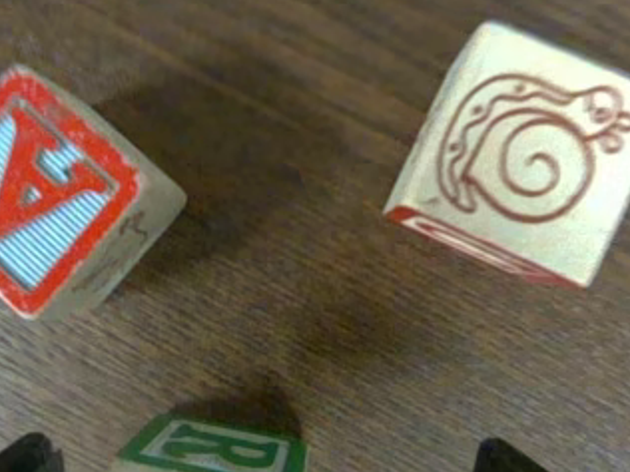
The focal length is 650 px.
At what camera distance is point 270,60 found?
13.0 cm

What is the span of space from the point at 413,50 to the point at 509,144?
4.1 cm

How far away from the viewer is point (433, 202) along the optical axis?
98 millimetres

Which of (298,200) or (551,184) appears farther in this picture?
(298,200)

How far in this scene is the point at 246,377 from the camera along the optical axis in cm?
12.8

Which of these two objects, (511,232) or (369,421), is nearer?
(511,232)

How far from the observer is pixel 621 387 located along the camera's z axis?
127mm

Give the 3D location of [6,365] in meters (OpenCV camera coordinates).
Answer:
(-0.064, 0.027, 0.129)

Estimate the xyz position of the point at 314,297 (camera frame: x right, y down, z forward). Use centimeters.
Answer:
(0.0, 1.2, 12.9)

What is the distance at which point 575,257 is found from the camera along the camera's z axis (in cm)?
9.7

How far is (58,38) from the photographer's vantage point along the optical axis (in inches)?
5.17

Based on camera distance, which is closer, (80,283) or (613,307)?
(80,283)

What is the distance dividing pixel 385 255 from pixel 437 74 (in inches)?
1.47

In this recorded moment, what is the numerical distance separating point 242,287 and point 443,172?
5.0 cm

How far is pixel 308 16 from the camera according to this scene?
131 mm

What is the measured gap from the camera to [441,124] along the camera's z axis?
99 mm

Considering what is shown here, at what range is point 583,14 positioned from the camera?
0.13 m

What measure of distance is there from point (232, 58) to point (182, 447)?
0.248 ft

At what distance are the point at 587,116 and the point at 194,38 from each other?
76mm

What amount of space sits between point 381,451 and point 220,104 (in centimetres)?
7.6

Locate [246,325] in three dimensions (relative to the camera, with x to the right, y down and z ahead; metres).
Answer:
(-0.014, 0.018, 0.129)
